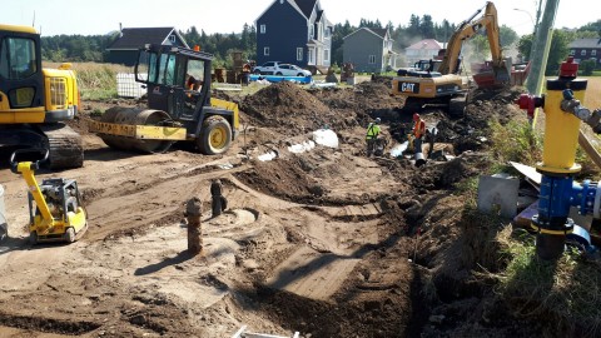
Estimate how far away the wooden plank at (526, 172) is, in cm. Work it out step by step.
Endpoints: (510, 161), (539, 184)
Real size ≈ 42.8 cm
Size in the image = √((539 - 510)² + (184 - 161)²) = 37 px
Focal length ≈ 530 px
Depth = focal length × real size / size in the image = 530 × 42.8 / 37 = 613.1 cm
